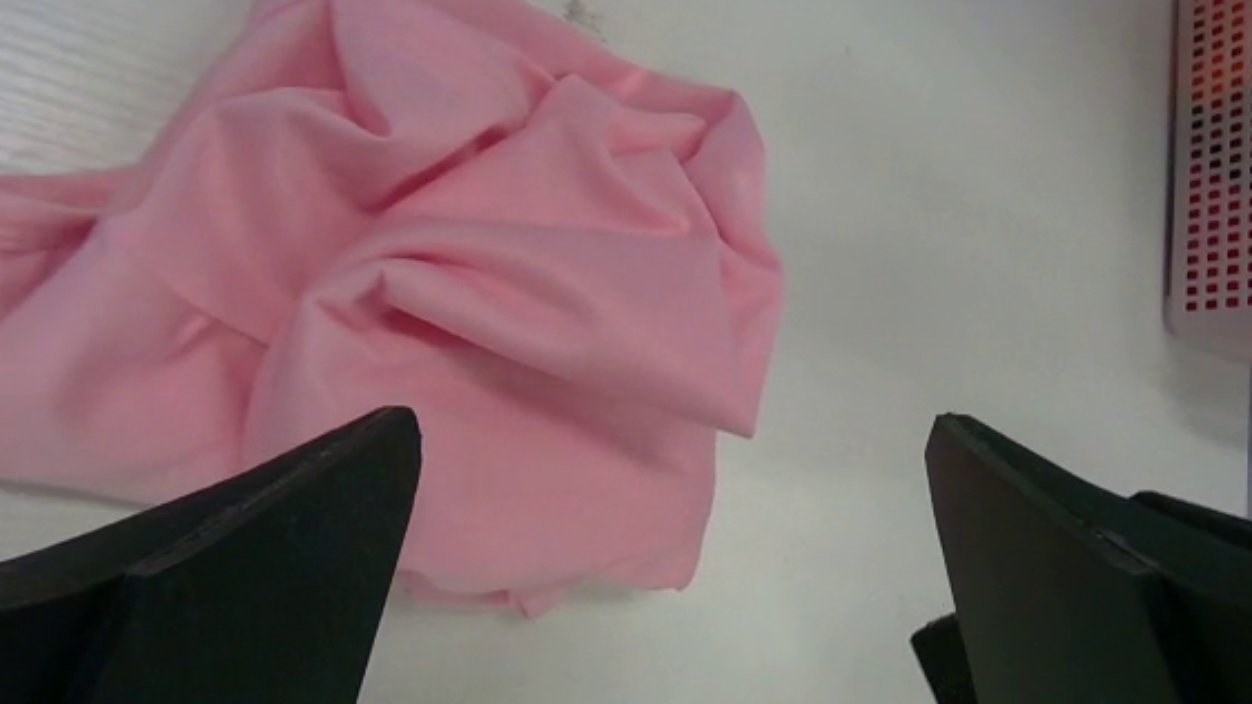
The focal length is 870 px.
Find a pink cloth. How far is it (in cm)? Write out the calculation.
Pixel: (417, 197)
Edge pixels: (102, 171), (769, 350)
Apparent span = √((769 - 102)² + (350 - 171)²) = 691 px
Actual span ≈ 17.7 cm
Distance from the camera = focal length · actual span / apparent span = 870 · 17.7 / 691 = 22.3 cm
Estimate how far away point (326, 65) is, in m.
0.224
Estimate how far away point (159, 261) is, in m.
0.218
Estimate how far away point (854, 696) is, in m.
0.383
